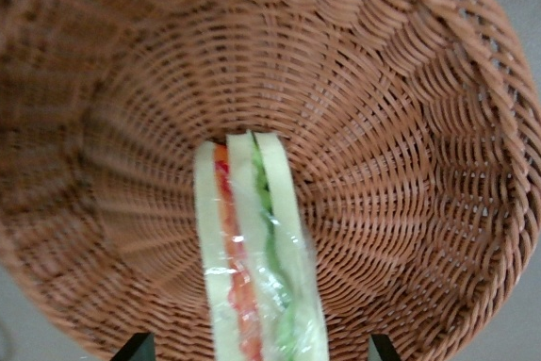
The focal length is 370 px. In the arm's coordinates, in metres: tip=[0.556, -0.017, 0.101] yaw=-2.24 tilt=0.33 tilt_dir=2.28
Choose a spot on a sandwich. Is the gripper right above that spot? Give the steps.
Sandwich: at (267, 318)
Where the gripper would land: (264, 338)
Offset right in the image ≈ 0.001 m
Offset up in the image ≈ 0.008 m
Image right, in the arm's axes = (cos(yaw), sin(yaw)) = (cos(-2.24), sin(-2.24)) = (-0.620, -0.784)
Image up, in the arm's axes = (-sin(yaw), cos(yaw)) = (0.784, -0.620)
Move = offset right × image right + offset up × image up = 0.001 × (-0.620, -0.784) + 0.008 × (0.784, -0.620) = (0.006, -0.006) m
New position = tip + move = (0.556, -0.017) + (0.006, -0.006) = (0.562, -0.023) m
Length of the move = √(0.006² + (-0.006)²) = 0.008 m
Lined up (within 0.02 m)? 0.008 < 0.02, so yes
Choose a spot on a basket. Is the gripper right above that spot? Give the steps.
Basket: at (397, 94)
Where the gripper would land: (264, 338)
Offset right in the image ≈ 0.063 m
Offset up in the image ≈ 0.092 m
Image right, in the arm's axes = (cos(yaw), sin(yaw)) = (cos(-2.24), sin(-2.24)) = (-0.620, -0.784)
Image up, in the arm's axes = (-sin(yaw), cos(yaw)) = (0.784, -0.620)
Move = offset right × image right + offset up × image up = 0.063 × (-0.620, -0.784) + 0.092 × (0.784, -0.620) = (0.033, -0.106) m
New position = tip + move = (0.556, -0.017) + (0.033, -0.106) = (0.589, -0.123) m
Length of the move = √(0.033² + (-0.106)²) = 0.111 m
Lined up (within 0.02 m)? 0.111 ≥ 0.02, so no
